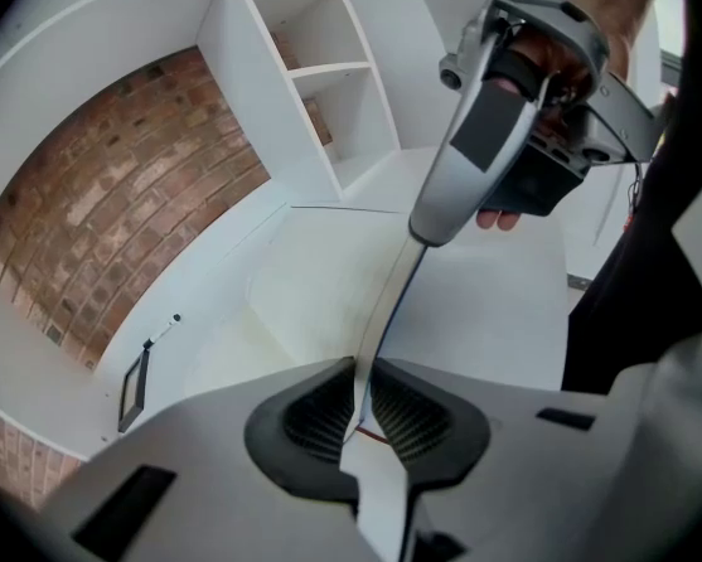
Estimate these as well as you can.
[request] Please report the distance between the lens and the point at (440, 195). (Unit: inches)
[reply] 2.8 in
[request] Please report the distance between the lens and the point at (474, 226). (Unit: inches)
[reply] 7.8 in
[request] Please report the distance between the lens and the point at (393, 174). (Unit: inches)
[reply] 14.9 in
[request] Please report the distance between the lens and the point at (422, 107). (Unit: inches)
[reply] 21.4 in
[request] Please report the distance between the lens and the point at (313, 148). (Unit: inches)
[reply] 12.0 in
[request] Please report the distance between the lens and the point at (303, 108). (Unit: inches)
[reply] 9.9 in
